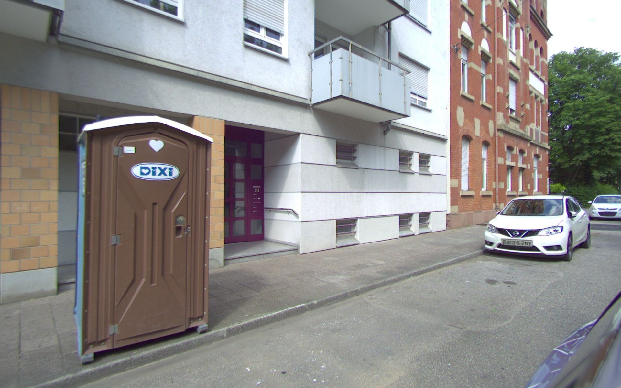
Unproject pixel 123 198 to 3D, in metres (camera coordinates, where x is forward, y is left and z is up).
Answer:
(3.00, 1.71, -0.07)

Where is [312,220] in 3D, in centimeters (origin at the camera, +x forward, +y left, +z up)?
(791, -16, -71)

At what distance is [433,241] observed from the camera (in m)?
9.67

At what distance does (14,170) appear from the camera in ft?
14.2

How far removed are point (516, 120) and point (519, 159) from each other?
212 centimetres

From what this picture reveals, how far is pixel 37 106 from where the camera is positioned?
4.46 m

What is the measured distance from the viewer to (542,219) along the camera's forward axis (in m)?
7.57

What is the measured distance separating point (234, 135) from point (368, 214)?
4.34 metres

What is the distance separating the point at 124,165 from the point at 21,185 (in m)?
2.58

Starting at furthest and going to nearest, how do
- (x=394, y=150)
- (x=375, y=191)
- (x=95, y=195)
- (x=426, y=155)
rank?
1. (x=426, y=155)
2. (x=394, y=150)
3. (x=375, y=191)
4. (x=95, y=195)

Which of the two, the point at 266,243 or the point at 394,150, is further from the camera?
the point at 394,150

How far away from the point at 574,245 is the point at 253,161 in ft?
29.3

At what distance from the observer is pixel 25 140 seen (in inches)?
173

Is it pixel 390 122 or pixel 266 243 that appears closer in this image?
pixel 266 243

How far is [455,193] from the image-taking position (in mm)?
13110

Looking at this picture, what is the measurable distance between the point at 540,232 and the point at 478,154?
8.14 metres

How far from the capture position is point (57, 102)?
4602 millimetres

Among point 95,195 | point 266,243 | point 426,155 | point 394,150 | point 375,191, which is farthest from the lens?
point 426,155

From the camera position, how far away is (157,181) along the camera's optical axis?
3.16 m

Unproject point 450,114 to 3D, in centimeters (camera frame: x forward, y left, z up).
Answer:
(1280, -576, 291)

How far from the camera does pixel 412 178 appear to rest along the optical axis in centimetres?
1100

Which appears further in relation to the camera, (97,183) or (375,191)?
(375,191)

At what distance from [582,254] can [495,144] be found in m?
9.17
